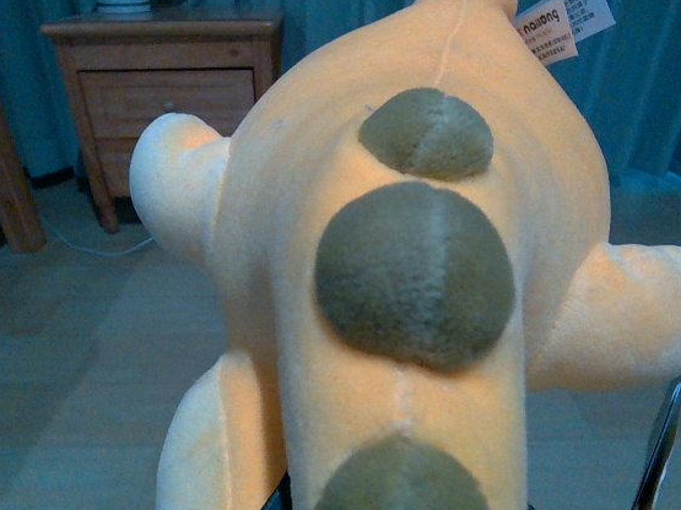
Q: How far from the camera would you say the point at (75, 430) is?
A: 74.7 centimeters.
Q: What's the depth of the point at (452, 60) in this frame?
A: 11.5 centimeters.
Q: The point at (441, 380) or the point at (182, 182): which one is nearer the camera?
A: The point at (441, 380).
